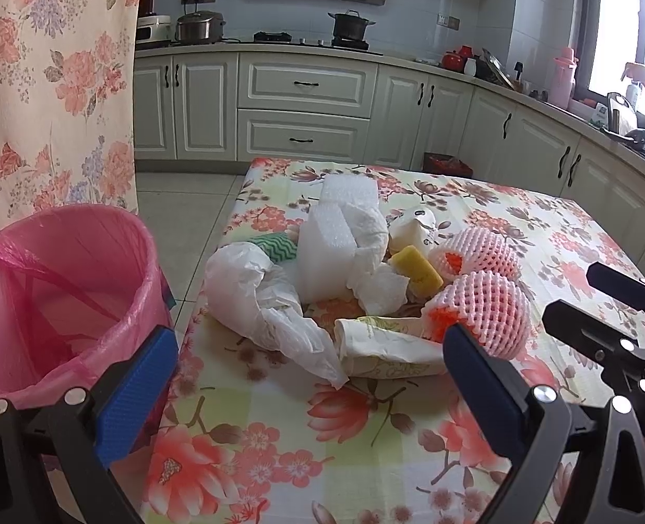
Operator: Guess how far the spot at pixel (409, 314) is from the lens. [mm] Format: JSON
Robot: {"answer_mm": 310}
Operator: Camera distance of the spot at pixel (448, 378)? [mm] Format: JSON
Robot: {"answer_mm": 257}
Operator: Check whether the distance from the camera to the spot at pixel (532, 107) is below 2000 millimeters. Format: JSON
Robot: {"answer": true}
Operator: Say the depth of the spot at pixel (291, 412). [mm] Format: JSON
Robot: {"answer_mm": 224}
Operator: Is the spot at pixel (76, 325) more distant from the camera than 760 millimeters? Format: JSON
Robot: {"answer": false}
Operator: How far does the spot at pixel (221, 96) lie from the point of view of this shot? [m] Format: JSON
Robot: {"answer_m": 1.510}
